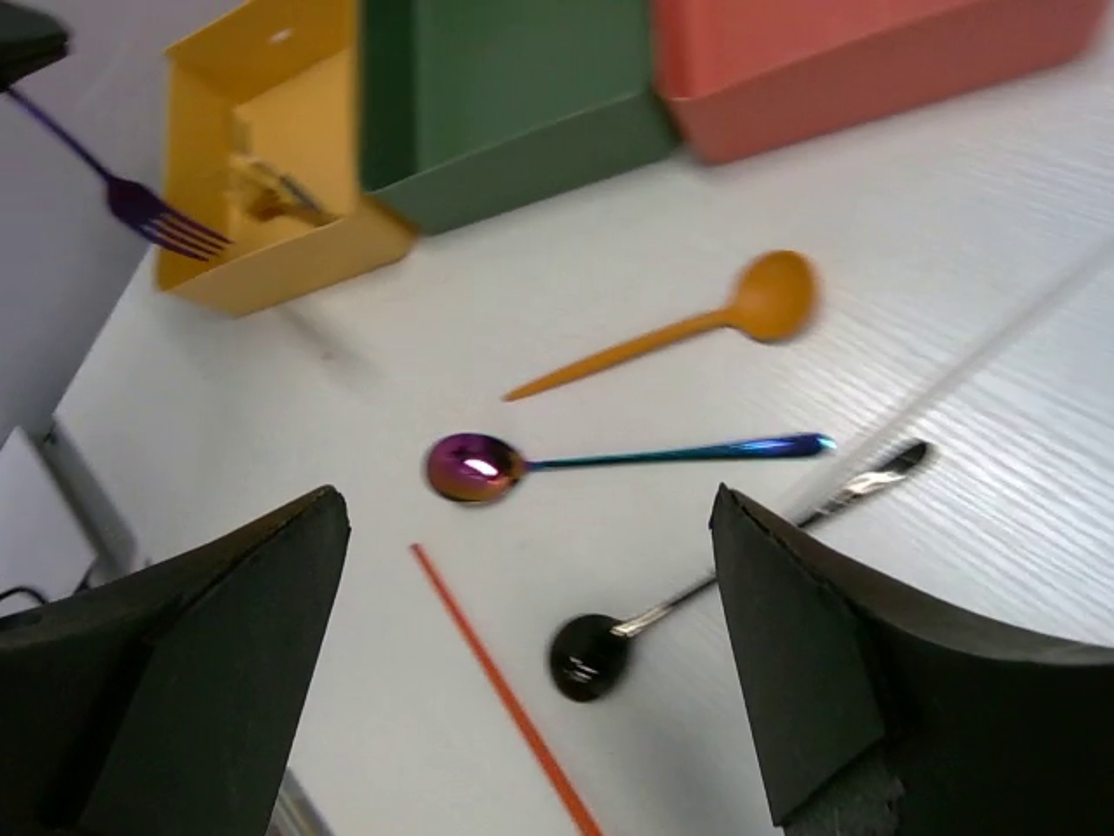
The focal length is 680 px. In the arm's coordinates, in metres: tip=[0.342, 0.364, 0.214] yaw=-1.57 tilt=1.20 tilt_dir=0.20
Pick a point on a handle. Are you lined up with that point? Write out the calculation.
Handle: pixel (709, 321)
Spot straight below the gripper: (730, 563)
Error right in the picture: about -0.001 m
Error up in the picture: about 0.118 m
Picture right, in the arm's axes = (cos(yaw), sin(yaw)) = (cos(-1.57), sin(-1.57)) = (0.001, -1.000)
Picture up, in the arm's axes = (-sin(yaw), cos(yaw)) = (1.000, 0.001)
Move = error right * picture right + error up * picture up = -0.001 * (0.001, -1.000) + 0.118 * (1.000, 0.001) = (0.118, 0.001) m
New position = tip + move = (0.342, 0.364) + (0.118, 0.001) = (0.460, 0.365) m
Length of the move = sqrt(0.118^2 + 0.001^2) = 0.118 m
Lined up (within 0.02 m)? 0.118 >= 0.02, so no
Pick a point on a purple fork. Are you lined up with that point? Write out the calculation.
Purple fork: pixel (136, 208)
Spot straight below the gripper: (730, 563)
Error right in the picture: about -0.234 m
Error up in the picture: about 0.159 m
Picture right, in the arm's axes = (cos(yaw), sin(yaw)) = (cos(-1.57), sin(-1.57)) = (0.001, -1.000)
Picture up, in the arm's axes = (-sin(yaw), cos(yaw)) = (1.000, 0.001)
Move = error right * picture right + error up * picture up = -0.234 * (0.001, -1.000) + 0.159 * (1.000, 0.001) = (0.159, 0.234) m
New position = tip + move = (0.342, 0.364) + (0.159, 0.234) = (0.501, 0.598) m
Length of the move = sqrt(0.159^2 + 0.234^2) = 0.283 m
Lined up (within 0.02 m)? 0.283 >= 0.02, so no
